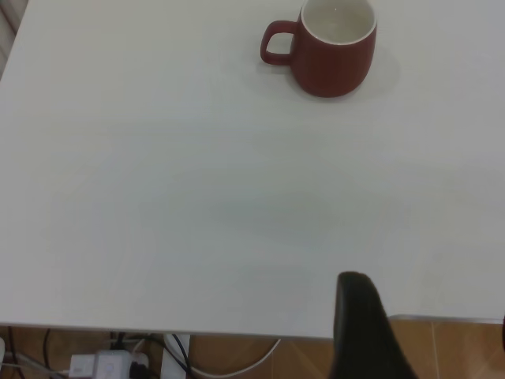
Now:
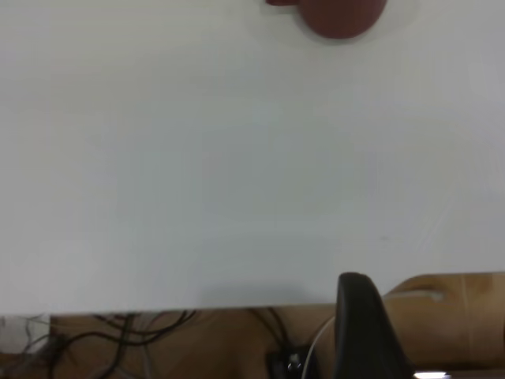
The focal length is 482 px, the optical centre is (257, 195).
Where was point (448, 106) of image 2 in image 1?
[425, 161]
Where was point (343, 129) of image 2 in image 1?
[327, 173]
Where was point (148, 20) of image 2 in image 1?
[155, 68]
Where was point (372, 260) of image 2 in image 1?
hidden
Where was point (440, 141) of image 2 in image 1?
[418, 190]
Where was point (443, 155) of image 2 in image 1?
[420, 202]
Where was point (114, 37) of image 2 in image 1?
[121, 79]
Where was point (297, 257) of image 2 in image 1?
[276, 288]
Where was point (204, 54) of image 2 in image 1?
[203, 100]
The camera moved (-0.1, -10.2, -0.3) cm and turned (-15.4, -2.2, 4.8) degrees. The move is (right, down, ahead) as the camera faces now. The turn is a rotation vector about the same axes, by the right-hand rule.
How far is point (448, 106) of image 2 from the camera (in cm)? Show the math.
Match in image 1: (425, 161)
Lens distortion: small
Without the rotation = (425, 161) rotated by (15.4, 2.2, -4.8) degrees = (448, 7)
Parallax in y = 7 - 106 = -99 px
Pixels from centre = 7 - 195 = -188 px
Depth = (focal length · move down - pixels from centre · move ahead) / parallax = (482 · (-10.2) - (-188) · (-0.3)) / (-99) = (-4916.4 - 56.4) / (-99) = -4972.8 / (-99) = 50.2 cm
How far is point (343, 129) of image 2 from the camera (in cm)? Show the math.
Match in image 1: (327, 173)
Lens distortion: small
Without the rotation = (327, 173) rotated by (15.4, 2.2, -4.8) degrees = (342, 31)
Parallax in y = 31 - 129 = -98 px
Pixels from centre = 31 - 195 = -164 px
Depth = (focal length · move down - pixels from centre · move ahead) / parallax = (482 · (-10.2) - (-164) · (-0.3)) / (-98) = (-4916.4 - 49.2) / (-98) = -4965.6 / (-98) = 50.7 cm
